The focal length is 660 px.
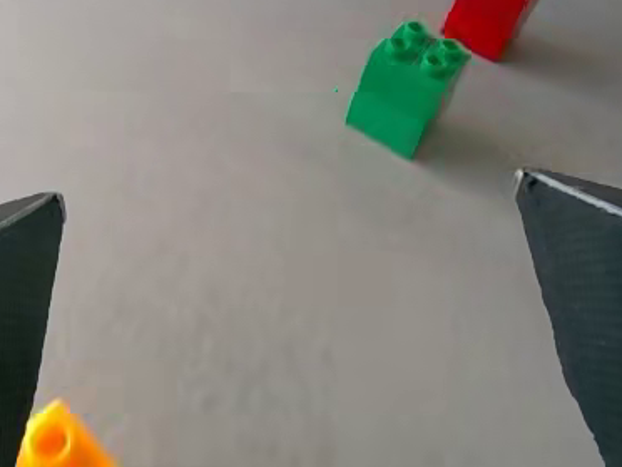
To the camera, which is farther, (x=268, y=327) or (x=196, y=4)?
(x=196, y=4)

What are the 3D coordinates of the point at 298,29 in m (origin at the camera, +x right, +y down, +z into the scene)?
(-0.006, -0.098, 0.313)

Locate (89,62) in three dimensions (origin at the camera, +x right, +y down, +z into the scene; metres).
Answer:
(-0.093, -0.072, 0.266)

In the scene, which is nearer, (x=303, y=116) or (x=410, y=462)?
(x=410, y=462)

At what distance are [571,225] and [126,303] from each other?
14.0 centimetres

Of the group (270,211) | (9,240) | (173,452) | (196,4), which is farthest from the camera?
(196,4)

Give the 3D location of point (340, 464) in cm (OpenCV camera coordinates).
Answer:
(0.7, 6.1, 18.2)

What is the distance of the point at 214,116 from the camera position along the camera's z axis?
26.1 cm

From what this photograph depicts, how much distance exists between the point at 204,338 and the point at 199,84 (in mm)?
121

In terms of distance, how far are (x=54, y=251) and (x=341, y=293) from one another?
13.2 cm

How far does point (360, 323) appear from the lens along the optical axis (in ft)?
0.69

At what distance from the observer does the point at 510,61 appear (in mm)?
333

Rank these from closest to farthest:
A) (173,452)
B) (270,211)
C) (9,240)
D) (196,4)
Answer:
1. (9,240)
2. (173,452)
3. (270,211)
4. (196,4)

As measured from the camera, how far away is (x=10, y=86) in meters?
0.25

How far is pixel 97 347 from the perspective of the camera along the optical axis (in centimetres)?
18.6

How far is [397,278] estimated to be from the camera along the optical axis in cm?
22.7

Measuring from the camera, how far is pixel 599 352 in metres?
0.09

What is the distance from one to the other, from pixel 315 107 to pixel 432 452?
0.15 m

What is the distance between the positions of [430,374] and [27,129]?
0.16 metres

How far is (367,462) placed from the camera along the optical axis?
0.18 metres

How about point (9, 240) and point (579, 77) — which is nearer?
point (9, 240)

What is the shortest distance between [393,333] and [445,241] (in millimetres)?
47

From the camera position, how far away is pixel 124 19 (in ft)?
0.96
